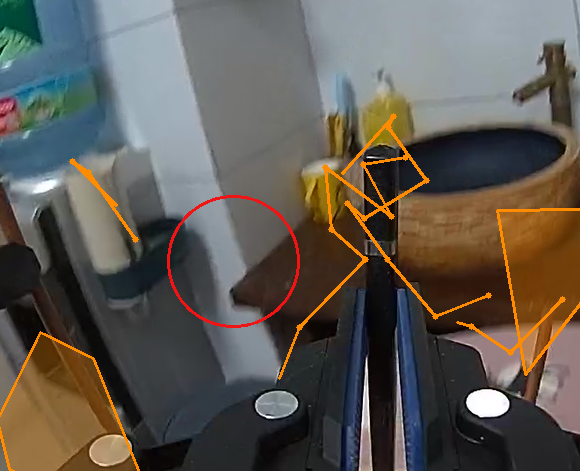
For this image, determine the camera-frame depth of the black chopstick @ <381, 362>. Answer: 11.6 cm.
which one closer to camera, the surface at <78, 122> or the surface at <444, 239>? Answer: The surface at <444, 239>.
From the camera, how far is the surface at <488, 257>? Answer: 73.2 cm.
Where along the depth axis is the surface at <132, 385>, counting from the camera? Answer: 97.9 cm.
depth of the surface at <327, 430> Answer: 7.9 cm.
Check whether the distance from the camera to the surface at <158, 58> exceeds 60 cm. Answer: Yep.
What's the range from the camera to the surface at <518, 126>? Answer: 91.7 cm.
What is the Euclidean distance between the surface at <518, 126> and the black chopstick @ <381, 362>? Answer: 92.2 cm.
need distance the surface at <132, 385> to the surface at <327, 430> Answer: 98.6 cm.
